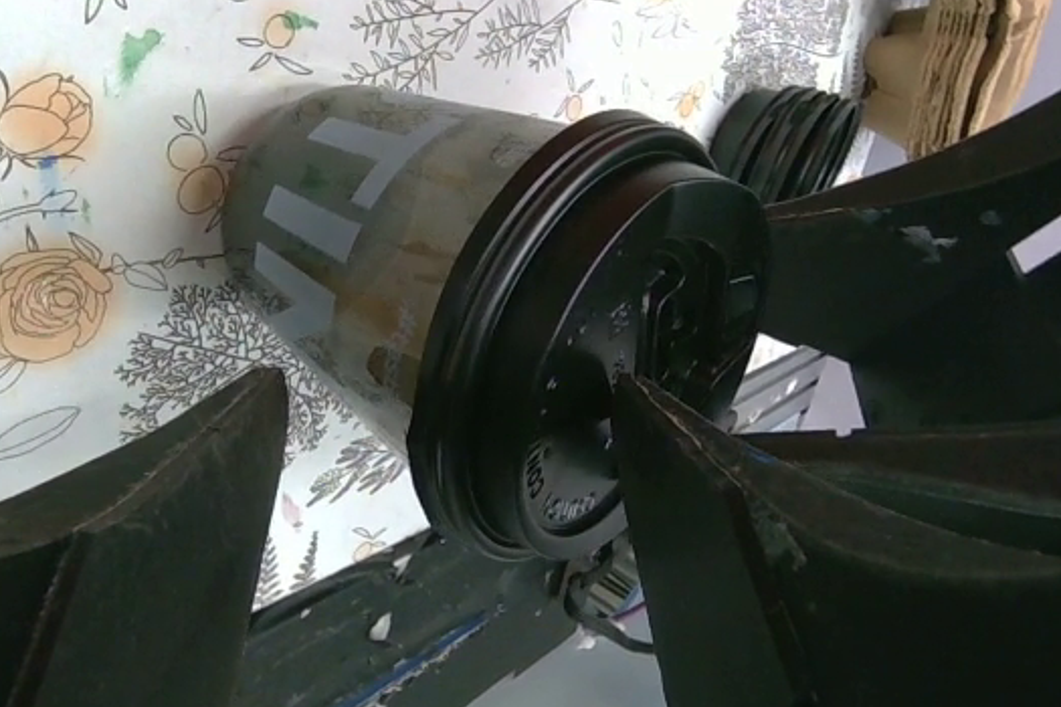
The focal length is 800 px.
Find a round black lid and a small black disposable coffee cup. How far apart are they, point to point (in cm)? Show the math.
Round black lid: at (617, 259), depth: about 12.6 cm
Small black disposable coffee cup: at (467, 263), depth: about 12.3 cm
Difference in the image plane: about 2.4 cm
Depth difference = 12.6 - 12.3 = 0.3 cm
Distance = sqrt(difference in the image plane^2 + depth difference^2) = sqrt(2.4^2 + 0.3^2) = 2.4 cm
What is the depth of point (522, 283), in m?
0.124
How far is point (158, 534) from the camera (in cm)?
8.7
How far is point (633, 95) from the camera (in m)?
0.317
